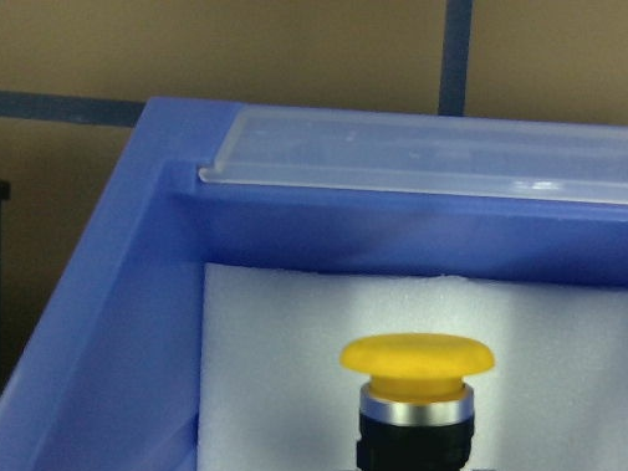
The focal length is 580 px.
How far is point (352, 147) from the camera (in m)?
0.169
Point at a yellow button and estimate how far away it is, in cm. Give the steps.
Pixel: (414, 367)
Opposite edges: (348, 368), (489, 368)
Apparent size = 489 - 348 = 141 px
Physical size ≈ 3.7 cm
Distance = focal length · physical size / apparent size = 580 · 3.7 / 141 = 15.2 cm
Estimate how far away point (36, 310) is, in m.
0.226
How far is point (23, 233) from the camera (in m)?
0.224
